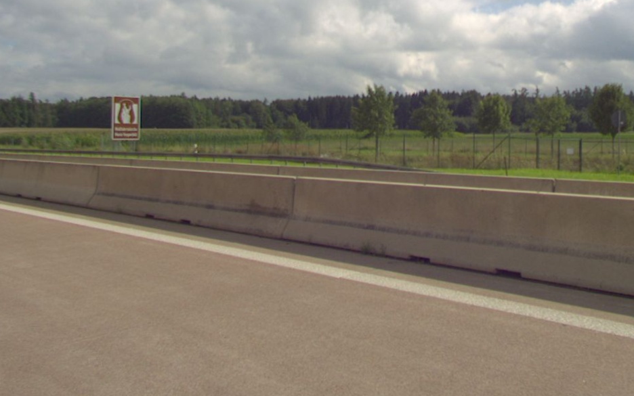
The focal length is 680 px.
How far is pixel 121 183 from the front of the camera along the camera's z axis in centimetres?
1299

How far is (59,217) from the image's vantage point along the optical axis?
1285cm

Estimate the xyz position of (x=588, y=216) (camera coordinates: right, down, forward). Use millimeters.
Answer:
(2502, 174, 6030)

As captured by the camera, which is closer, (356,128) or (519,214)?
(519,214)

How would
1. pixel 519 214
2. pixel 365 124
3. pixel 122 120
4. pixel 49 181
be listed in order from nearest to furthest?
pixel 519 214, pixel 49 181, pixel 122 120, pixel 365 124

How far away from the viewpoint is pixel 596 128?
215ft

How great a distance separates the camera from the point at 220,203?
10.6 meters

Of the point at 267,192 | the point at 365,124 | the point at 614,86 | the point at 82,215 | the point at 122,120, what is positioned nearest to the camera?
the point at 267,192

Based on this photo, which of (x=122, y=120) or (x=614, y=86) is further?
(x=614, y=86)

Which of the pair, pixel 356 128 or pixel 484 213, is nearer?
pixel 484 213

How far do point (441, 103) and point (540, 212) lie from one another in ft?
219

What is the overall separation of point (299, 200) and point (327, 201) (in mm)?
534

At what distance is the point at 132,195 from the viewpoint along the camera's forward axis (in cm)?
1264

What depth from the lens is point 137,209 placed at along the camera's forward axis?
12234mm

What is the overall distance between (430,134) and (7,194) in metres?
59.1

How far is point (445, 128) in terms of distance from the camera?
236 ft

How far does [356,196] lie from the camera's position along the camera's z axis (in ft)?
27.4

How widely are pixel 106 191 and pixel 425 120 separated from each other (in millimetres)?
59775

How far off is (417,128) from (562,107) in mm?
15582

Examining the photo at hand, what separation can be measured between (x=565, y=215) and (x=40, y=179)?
12735 millimetres

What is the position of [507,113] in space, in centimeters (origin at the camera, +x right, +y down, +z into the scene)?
(2033, -866, 6969)

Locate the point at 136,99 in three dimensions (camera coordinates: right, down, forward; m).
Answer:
(-15.18, -8.35, 59.77)

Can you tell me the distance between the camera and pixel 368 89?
72.9 m
